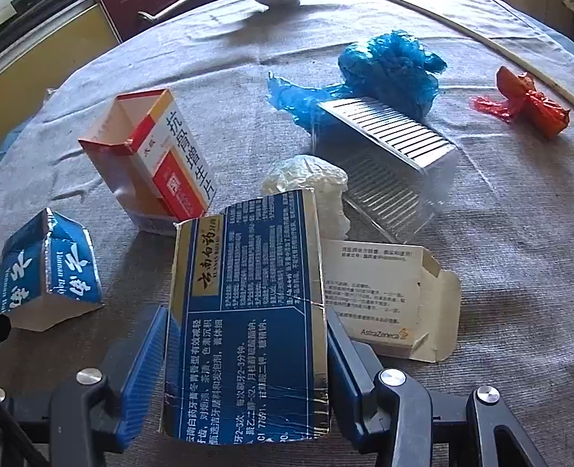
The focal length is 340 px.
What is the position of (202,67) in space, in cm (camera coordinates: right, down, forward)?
(-9.5, -19.6, 35.9)

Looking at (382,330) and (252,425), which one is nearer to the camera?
(252,425)

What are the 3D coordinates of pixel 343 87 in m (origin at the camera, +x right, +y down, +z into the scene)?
(0.041, -0.100, 0.218)

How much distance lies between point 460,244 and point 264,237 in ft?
0.371

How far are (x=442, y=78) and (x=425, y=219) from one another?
166mm

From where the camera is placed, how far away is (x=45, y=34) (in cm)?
47.7

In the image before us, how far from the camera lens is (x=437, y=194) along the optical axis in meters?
0.189

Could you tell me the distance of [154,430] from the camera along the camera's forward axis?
13.6 centimetres

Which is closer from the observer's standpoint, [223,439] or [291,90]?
[223,439]

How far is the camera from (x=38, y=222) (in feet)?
0.588

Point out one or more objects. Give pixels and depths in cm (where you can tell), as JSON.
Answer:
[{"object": "red-orange carton", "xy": [148, 156], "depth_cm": 15.5}, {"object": "flat white box", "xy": [388, 299], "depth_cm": 13.8}, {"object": "dark blue carton", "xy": [248, 324], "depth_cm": 10.7}, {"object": "tabletop", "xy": [535, 252]}]

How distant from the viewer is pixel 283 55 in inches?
13.28

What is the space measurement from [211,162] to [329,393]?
196mm

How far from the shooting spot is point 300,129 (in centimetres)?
25.1

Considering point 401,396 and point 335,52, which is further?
point 335,52

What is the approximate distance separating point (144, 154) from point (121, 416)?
0.123m

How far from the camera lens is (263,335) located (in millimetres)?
104

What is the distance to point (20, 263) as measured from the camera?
16.6 cm
